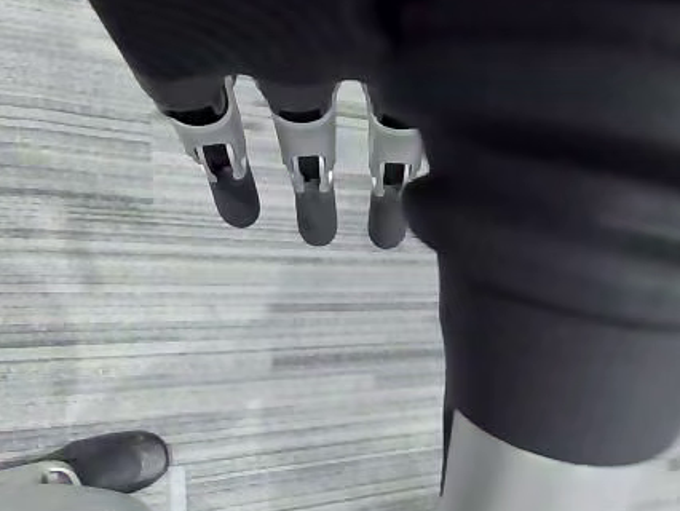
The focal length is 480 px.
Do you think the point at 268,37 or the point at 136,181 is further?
the point at 136,181

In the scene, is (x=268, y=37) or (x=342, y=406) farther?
(x=342, y=406)

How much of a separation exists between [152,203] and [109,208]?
1.77 inches

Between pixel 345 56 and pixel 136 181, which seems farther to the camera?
pixel 136 181

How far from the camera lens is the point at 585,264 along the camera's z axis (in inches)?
1.84

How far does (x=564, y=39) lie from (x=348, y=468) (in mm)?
640

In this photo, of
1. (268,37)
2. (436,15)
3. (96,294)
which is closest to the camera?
(436,15)

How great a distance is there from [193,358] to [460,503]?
0.567 metres

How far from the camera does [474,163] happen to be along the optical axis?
52 millimetres

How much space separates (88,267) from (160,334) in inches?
4.16

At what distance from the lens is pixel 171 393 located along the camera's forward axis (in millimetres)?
583

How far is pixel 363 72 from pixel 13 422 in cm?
61.3

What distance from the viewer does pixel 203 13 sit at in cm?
7.0

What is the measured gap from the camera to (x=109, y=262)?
1.955 ft

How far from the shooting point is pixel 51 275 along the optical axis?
0.580 m

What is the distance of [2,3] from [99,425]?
1.602ft

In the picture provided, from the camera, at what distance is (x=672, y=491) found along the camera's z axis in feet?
2.509

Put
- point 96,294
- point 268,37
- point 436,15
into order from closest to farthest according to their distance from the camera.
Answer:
point 436,15
point 268,37
point 96,294

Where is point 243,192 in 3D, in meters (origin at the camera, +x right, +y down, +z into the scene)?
(-0.034, -0.022, 0.184)

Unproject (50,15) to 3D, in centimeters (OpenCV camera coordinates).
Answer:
(-33.2, -27.5, 64.6)

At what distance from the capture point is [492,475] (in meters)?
0.064

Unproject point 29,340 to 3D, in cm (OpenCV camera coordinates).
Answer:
(-32.7, 9.4, 55.9)

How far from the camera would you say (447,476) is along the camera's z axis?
0.243ft
